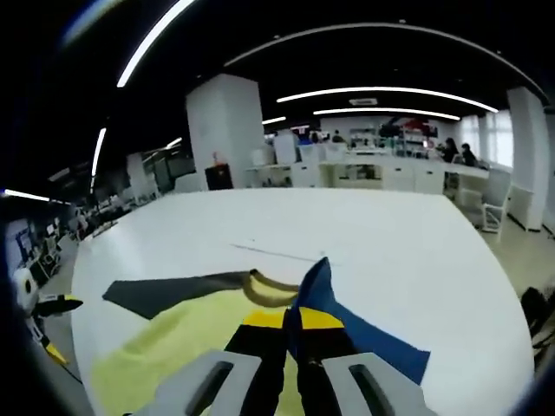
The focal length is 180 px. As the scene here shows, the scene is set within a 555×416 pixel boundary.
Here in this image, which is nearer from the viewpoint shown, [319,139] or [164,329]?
[164,329]

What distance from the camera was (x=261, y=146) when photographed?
10.521 ft

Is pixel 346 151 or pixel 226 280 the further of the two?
pixel 346 151

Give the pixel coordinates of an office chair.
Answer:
[493,213]

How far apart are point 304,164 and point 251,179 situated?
43.50 inches

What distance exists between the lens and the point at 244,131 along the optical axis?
277.9 cm

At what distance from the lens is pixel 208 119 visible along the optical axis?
97.09 inches

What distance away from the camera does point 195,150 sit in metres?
2.80

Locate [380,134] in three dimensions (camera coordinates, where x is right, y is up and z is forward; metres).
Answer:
(2.992, 2.835, 4.909)

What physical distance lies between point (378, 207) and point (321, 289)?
579 millimetres

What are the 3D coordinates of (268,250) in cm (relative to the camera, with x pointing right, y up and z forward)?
(-4.7, -6.8, 45.3)

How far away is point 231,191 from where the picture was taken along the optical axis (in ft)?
3.95

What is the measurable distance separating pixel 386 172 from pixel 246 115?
2421mm

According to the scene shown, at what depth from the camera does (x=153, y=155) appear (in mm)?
4211

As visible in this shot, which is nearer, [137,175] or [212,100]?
[212,100]

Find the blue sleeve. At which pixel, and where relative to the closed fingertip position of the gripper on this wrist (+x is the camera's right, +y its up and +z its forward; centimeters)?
(317, 290), offset (1.4, -0.1, 1.6)

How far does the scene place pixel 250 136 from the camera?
290.7 centimetres

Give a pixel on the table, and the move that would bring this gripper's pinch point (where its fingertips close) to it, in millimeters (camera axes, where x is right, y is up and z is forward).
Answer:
(390,221), offset (307, 59, 378)

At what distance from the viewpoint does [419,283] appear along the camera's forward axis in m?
0.26

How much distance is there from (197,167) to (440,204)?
337.2 cm
